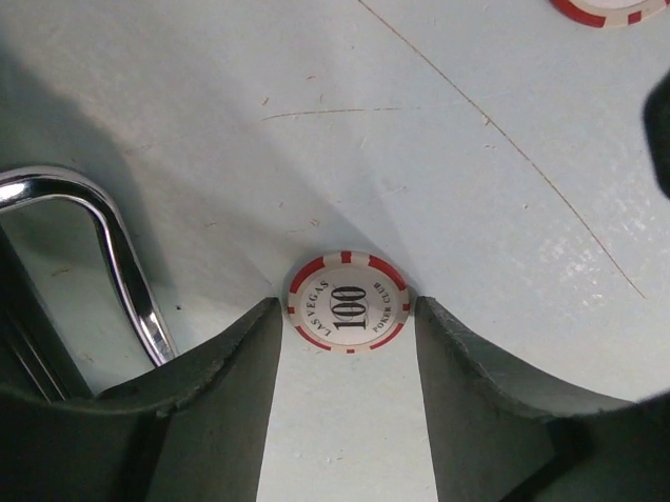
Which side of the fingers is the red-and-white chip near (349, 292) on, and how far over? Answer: Close to 0.2 cm right.
